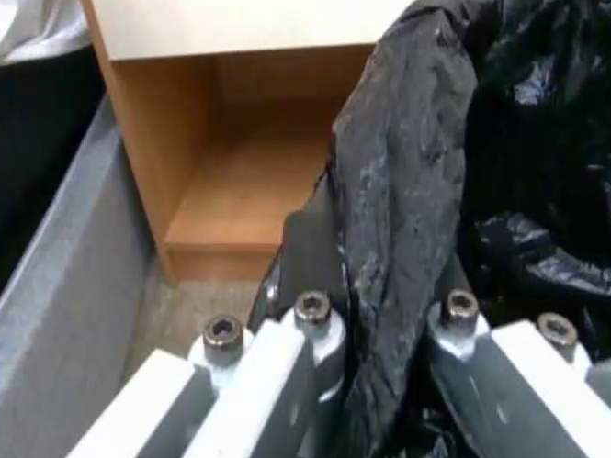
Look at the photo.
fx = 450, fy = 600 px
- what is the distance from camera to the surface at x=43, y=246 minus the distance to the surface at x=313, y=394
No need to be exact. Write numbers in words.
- three hundred eighty-one millimetres
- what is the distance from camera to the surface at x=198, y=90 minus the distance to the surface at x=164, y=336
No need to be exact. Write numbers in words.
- one hundred thirteen millimetres
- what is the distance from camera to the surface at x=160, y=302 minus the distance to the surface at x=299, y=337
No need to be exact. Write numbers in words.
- five hundred seventy-eight millimetres
